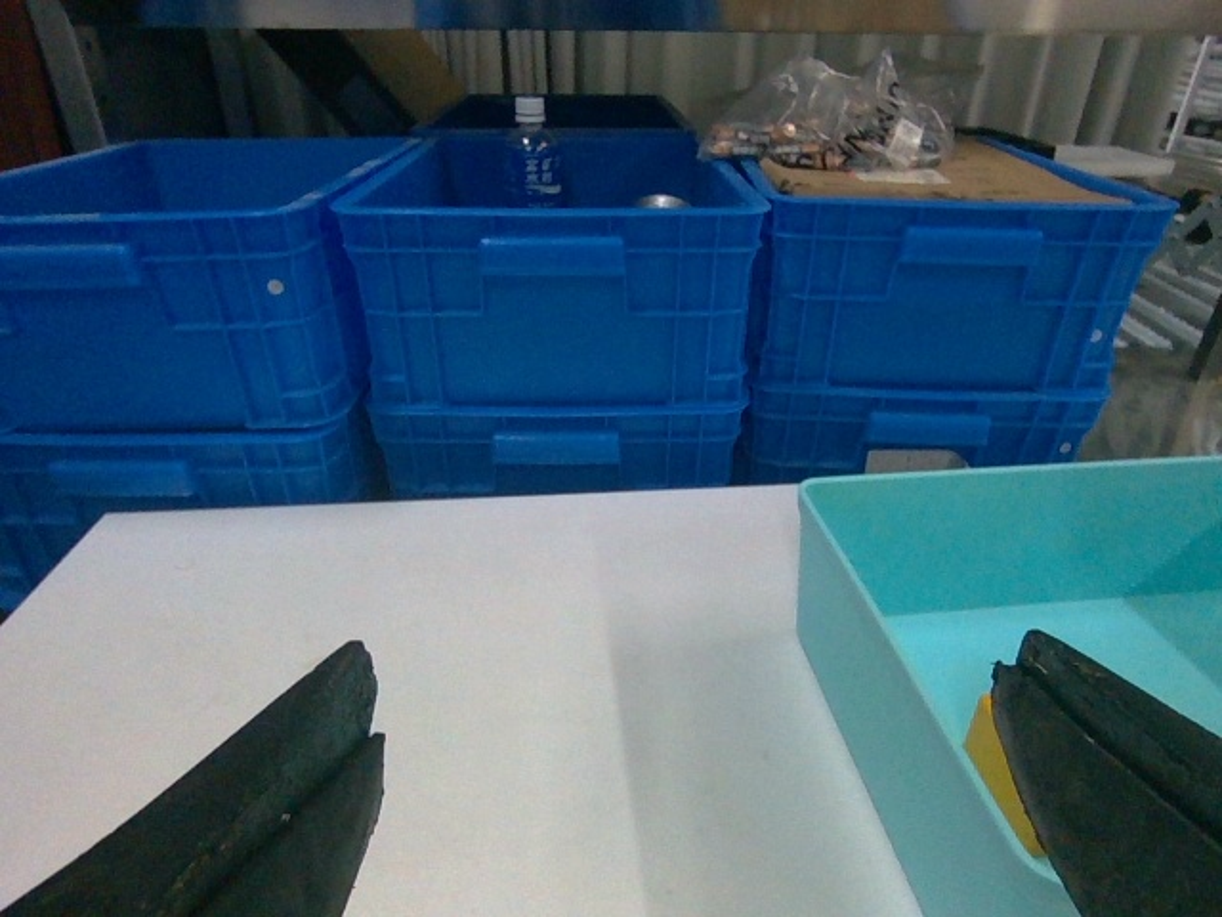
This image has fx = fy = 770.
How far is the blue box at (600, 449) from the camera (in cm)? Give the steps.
Actual size ≈ 29.2 cm
Endpoints: (383, 450), (732, 449)
Apparent size = √((732 − 383)² + (450 − 449)²) = 349 px
Distance from the camera = focal length × actual size ÷ apparent size = 770 × 29.2 ÷ 349 = 64.4 cm
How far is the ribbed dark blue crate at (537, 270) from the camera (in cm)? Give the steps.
Actual size ≈ 28.9 cm
Endpoints: (358, 272), (749, 268)
Apparent size = √((749 − 358)² + (272 − 268)²) = 391 px
Distance from the camera = focal length × actual size ÷ apparent size = 770 × 28.9 ÷ 391 = 56.9 cm
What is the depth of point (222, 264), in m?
0.51
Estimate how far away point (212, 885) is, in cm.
6.9
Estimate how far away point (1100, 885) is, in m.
0.09
